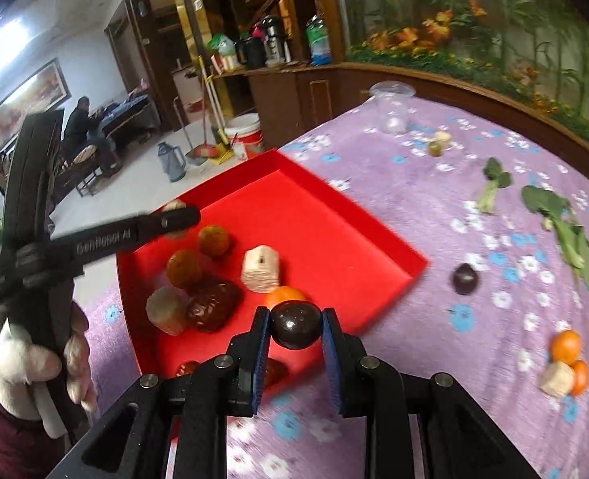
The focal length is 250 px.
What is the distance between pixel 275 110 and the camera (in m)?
1.48

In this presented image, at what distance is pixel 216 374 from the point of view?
0.228ft

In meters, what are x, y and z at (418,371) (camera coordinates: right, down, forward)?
(0.093, 0.098, 0.149)

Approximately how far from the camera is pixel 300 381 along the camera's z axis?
15.7 centimetres

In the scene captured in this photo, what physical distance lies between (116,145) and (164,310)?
12.917 feet

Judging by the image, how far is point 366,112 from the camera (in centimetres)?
46.0

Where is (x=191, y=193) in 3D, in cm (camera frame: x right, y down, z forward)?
(-12.4, -5.6, 27.6)

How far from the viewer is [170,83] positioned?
272.2cm

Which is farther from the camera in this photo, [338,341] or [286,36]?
[286,36]

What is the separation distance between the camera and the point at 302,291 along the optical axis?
21.0 centimetres

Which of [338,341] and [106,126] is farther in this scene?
[106,126]

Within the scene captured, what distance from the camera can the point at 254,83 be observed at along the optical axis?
1.40 metres

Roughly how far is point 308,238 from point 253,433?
0.602 ft

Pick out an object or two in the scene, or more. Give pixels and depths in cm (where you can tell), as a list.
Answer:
- dark fruit (294, 325): 10.5 cm
- clear plastic cup (391, 106)
- purple flowered cloth (417, 220): 25.0 cm

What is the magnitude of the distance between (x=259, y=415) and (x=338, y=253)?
157 millimetres

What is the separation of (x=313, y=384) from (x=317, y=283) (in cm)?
8.7

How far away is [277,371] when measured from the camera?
0.15 meters

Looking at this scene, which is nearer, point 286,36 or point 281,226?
point 281,226
